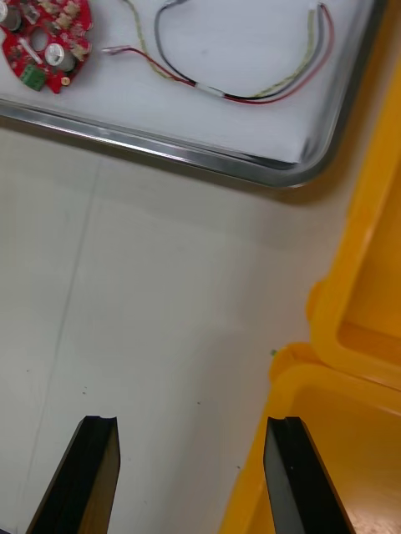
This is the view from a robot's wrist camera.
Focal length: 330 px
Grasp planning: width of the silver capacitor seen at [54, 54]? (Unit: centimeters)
I'd estimate 1.6 centimeters.

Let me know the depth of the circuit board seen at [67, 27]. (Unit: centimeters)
The camera is 26.1 centimeters from the circuit board seen at [67, 27].

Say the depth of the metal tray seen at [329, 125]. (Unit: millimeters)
246 millimeters.

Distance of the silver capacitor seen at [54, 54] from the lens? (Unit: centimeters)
The silver capacitor seen at [54, 54] sits about 26.6 centimeters away.

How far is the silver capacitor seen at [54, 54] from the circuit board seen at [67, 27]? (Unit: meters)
~0.023 meters

